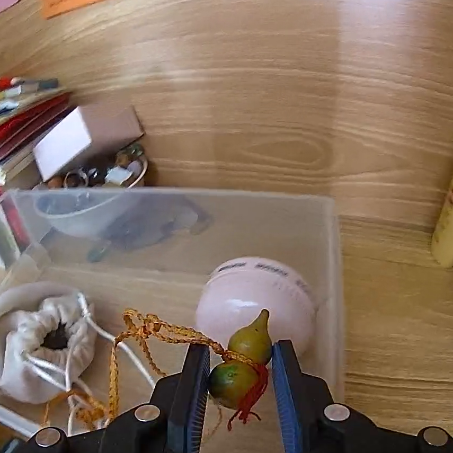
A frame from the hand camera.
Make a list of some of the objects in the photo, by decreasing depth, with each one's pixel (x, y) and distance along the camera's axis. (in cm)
1. white box: [88, 132]; 21.3 cm
2. pink round container: [234, 293]; 15.5 cm

